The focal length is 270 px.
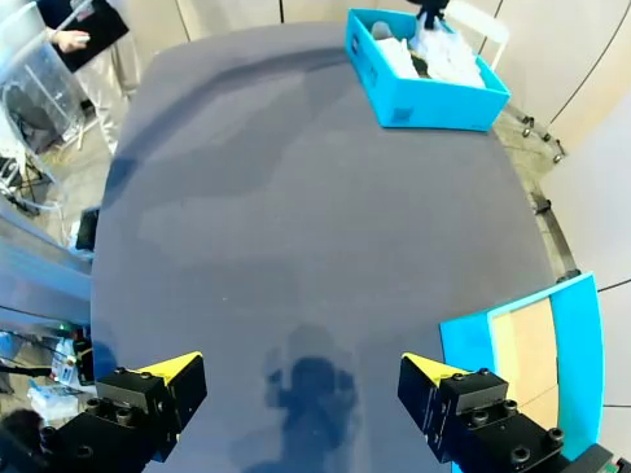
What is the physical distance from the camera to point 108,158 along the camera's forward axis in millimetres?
1465

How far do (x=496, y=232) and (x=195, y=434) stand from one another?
67.2 centimetres

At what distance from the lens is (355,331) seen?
39.9 cm

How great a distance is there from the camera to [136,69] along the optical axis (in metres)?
1.573

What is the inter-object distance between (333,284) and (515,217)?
433 mm

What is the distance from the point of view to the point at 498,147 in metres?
0.554

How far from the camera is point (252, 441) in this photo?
0.329 meters

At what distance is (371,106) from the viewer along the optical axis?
22.59 inches

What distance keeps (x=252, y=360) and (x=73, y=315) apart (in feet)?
2.375

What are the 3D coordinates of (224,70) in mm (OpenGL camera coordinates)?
(-245, 470, -632)

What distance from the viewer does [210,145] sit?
526mm

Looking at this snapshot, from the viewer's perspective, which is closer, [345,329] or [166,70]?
[345,329]

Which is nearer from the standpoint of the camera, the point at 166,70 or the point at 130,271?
the point at 130,271

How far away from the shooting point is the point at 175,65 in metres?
0.665

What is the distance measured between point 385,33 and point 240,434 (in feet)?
3.035

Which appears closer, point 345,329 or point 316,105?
point 345,329

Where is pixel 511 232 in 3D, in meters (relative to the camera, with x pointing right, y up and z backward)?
(0.413, 0.017, -0.469)

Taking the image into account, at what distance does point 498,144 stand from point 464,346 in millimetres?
526

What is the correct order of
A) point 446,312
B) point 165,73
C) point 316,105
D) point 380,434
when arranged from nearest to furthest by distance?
point 380,434
point 446,312
point 316,105
point 165,73

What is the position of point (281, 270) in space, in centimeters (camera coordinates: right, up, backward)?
(-5.4, -5.4, -43.3)

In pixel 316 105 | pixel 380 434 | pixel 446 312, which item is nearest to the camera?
pixel 380 434

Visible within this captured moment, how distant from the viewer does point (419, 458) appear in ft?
1.041

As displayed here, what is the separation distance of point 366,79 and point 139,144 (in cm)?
56.5
